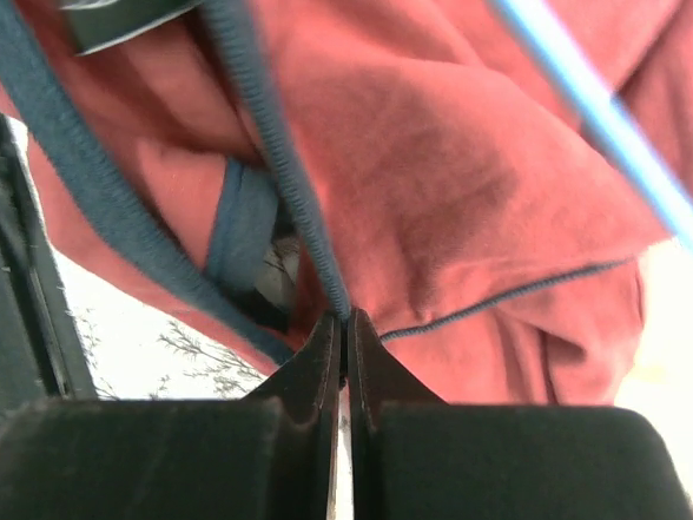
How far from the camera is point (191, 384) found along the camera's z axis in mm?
183

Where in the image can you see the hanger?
[586,101]

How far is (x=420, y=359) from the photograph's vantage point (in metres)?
0.163

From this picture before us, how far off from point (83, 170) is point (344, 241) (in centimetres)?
6.8

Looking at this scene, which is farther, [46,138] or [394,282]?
[394,282]

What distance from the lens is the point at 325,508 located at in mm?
64

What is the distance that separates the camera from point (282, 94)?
4.53 inches

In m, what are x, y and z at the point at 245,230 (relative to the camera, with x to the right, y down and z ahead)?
(-0.028, -0.008, 0.129)

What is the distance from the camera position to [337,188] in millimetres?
128

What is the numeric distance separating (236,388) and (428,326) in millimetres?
87

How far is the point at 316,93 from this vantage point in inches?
4.48

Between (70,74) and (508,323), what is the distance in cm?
14.4

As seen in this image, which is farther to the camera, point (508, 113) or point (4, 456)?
point (508, 113)

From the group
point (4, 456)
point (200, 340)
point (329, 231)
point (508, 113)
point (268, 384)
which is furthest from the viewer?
point (200, 340)

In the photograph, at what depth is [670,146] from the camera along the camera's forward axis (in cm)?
11.6

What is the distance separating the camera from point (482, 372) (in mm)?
165

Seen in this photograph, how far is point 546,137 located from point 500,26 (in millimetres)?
33

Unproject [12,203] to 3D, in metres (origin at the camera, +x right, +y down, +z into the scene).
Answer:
(-0.119, -0.020, 0.164)
